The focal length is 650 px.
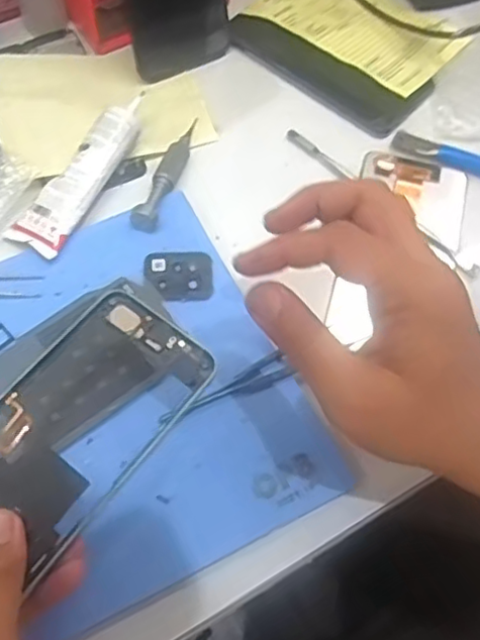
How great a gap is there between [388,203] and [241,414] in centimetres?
14.2

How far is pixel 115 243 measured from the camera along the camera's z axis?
413 mm

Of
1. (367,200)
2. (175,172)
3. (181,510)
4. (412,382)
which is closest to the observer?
(412,382)

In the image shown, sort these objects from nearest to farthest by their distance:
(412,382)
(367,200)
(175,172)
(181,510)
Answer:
(412,382), (367,200), (181,510), (175,172)

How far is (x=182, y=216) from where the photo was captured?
42.7 cm

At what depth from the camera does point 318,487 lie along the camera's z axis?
355 millimetres

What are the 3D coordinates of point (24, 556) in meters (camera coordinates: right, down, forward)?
(-0.094, 0.103, 0.279)

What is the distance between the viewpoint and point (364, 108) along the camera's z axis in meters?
0.490

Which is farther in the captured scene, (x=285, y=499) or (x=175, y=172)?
(x=175, y=172)

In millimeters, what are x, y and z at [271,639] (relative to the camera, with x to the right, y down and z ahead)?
(48, 499, 1026)

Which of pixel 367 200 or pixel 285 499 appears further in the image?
pixel 285 499

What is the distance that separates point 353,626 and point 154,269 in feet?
1.102

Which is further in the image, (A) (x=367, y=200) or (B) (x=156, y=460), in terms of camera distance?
(B) (x=156, y=460)

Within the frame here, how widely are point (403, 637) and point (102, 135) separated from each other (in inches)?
16.94

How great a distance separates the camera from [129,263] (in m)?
0.405

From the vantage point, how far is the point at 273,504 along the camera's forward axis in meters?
0.347

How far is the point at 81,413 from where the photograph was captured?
1.174 ft

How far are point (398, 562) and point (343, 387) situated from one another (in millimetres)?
296

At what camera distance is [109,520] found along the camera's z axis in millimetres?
332

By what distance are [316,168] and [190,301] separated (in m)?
0.141

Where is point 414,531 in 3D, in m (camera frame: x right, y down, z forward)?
(0.135, 0.164, 0.517)

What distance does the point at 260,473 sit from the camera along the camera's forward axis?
354 millimetres

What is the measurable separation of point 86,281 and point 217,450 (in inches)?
5.27
